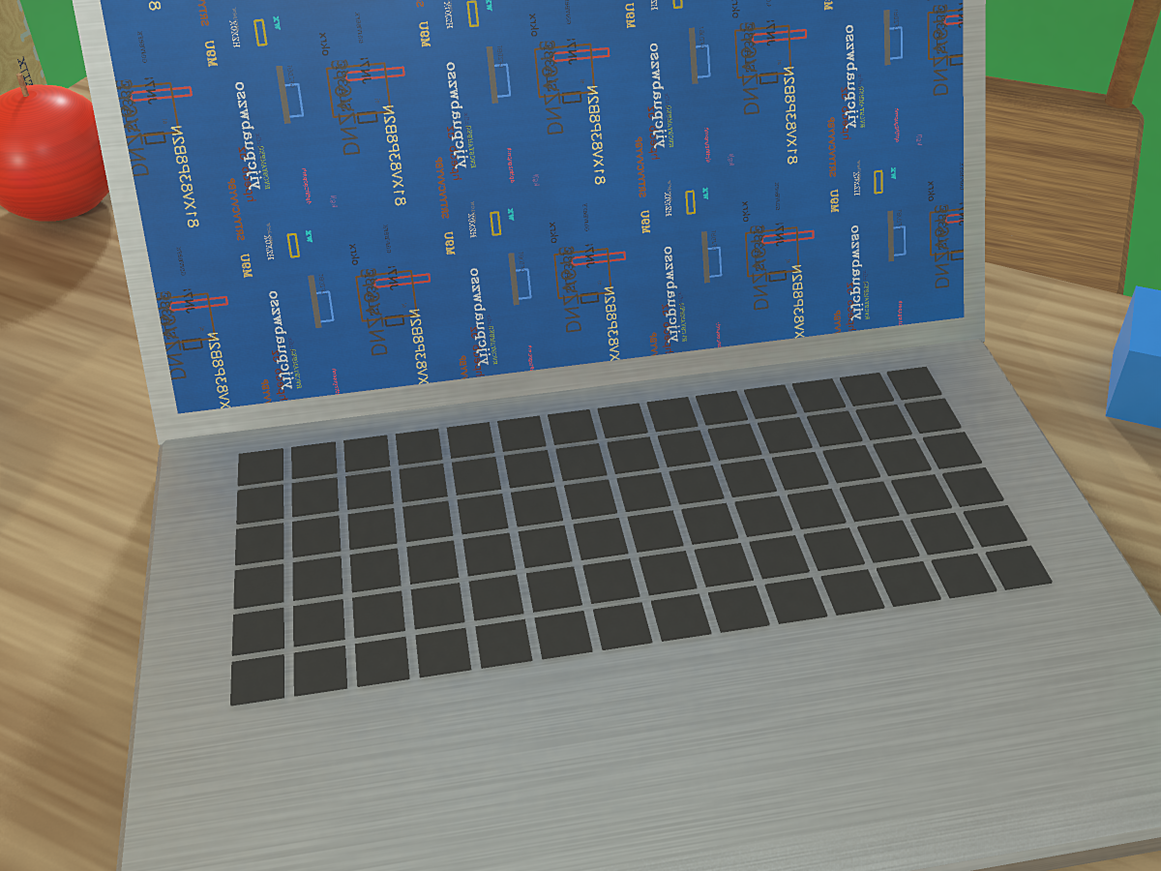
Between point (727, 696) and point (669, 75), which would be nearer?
point (727, 696)

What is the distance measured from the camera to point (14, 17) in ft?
2.461

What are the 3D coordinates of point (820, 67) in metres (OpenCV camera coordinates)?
(0.089, -0.136, 0.467)

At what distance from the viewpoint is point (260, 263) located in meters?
0.457

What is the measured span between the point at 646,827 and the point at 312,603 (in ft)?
0.436

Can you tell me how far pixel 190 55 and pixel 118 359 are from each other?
5.70 inches

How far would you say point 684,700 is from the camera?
1.253ft

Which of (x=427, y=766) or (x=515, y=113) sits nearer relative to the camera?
(x=427, y=766)

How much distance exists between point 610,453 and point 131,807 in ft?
0.648

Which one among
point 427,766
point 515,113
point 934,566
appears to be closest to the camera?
point 427,766

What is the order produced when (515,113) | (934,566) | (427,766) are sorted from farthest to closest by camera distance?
1. (515,113)
2. (934,566)
3. (427,766)

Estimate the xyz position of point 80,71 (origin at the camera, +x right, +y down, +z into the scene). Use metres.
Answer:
(-0.971, -0.708, 2.464)

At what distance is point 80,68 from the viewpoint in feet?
8.114

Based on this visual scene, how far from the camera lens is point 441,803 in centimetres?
35.8

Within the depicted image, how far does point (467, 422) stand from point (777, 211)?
0.464 feet

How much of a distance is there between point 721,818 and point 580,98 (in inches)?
10.00

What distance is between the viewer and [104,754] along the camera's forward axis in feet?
1.263

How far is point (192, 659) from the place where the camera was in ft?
1.298

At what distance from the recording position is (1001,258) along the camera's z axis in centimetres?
117.6

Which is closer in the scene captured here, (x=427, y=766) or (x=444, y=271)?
(x=427, y=766)

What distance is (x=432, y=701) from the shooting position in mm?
383

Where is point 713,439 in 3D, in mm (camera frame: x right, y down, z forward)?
(49, 2, 464)

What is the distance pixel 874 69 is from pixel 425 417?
211mm
